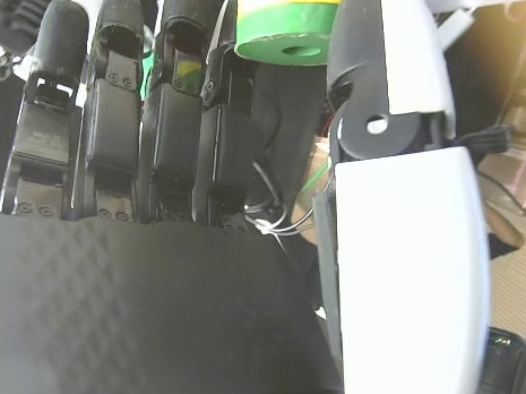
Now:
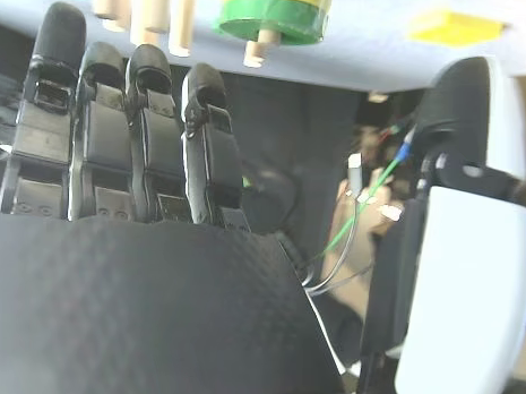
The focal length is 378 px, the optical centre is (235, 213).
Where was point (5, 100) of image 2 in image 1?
out of view
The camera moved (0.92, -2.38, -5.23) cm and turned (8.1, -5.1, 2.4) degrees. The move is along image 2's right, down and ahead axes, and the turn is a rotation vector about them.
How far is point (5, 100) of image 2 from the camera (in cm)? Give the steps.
Same point in image 1: out of view, so can't triangulate
Estimated depth ~ 29.2 cm
